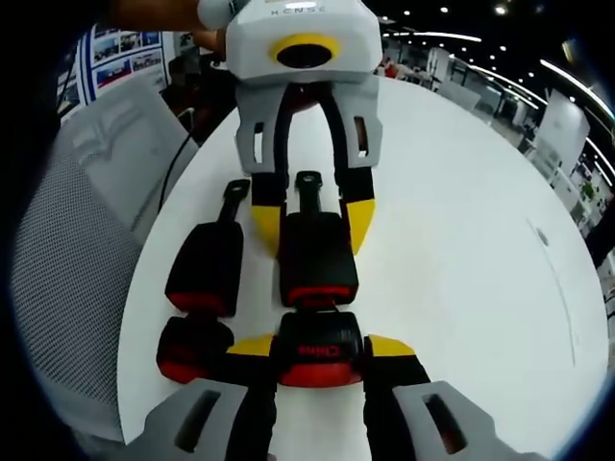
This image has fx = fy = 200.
Q: Where along the depth axis is the point at (163, 230), counting from the camera in centimetres? Format: JSON
A: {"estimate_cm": 18.9}
Q: Are the camera and the point at (426, 80) separated by more than 700 centimetres? Format: JSON
A: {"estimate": false}
Q: Judging from the image, how far is the point at (337, 71) from the point at (314, 74) in centimetres? Format: JSON
A: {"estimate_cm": 1.3}
Q: Is it the case that the point at (282, 237) lies farther from the camera than the point at (314, 74)? Format: JSON
A: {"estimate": true}
Q: Let me know the depth of the point at (484, 285). In centimetres, please. Format: JSON
A: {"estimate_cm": 15.7}
Q: I need the actual distance from the point at (426, 80) to the point at (282, 237), not the on-screen one. In centimetres, please. Format: JSON
A: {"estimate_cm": 533.0}
Q: What's the 3D distance the point at (461, 335) to the point at (484, 285) in centimetres? Format: JSON
A: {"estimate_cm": 6.9}
Q: For this image, determine the depth of the point at (337, 71). In centimetres, please. Format: JSON
A: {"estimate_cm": 8.4}
